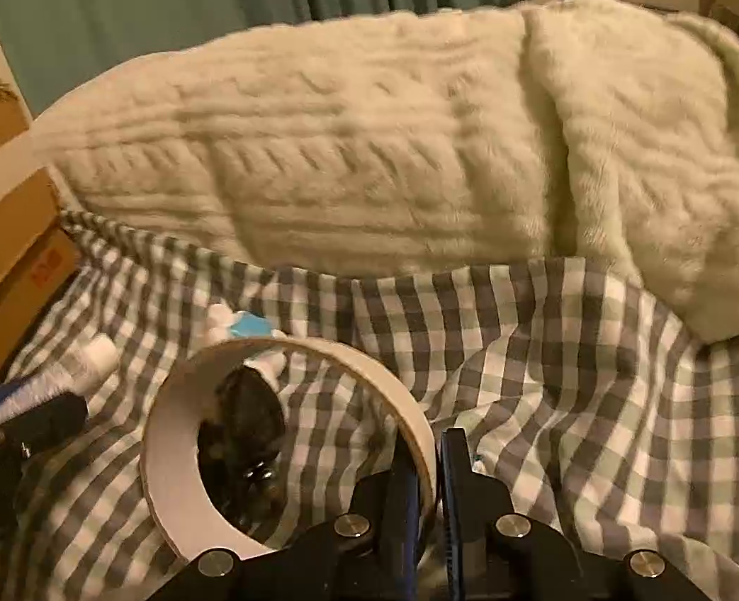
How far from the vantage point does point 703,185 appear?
0.486ft

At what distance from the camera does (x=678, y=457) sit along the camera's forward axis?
13.0 centimetres

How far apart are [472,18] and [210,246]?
212 millimetres

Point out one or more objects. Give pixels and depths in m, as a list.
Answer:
- tape roll [181, 439]: 0.141 m

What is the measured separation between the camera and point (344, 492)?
180 mm

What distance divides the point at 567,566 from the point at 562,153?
17.1 centimetres

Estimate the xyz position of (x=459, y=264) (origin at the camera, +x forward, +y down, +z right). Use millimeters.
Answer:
(198, -17, 41)

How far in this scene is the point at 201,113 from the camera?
240 millimetres

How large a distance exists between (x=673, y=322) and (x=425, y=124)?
0.147 m

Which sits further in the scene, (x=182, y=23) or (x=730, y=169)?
(x=182, y=23)

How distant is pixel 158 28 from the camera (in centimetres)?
102.8

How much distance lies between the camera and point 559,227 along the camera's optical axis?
0.575 ft

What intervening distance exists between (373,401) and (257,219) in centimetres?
11.9

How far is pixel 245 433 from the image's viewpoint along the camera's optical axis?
193 millimetres

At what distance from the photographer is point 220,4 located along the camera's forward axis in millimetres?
1241

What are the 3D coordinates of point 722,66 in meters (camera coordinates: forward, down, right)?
(0.155, -0.135, 0.186)

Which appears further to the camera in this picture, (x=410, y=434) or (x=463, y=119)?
(x=463, y=119)

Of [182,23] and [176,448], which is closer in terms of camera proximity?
[176,448]
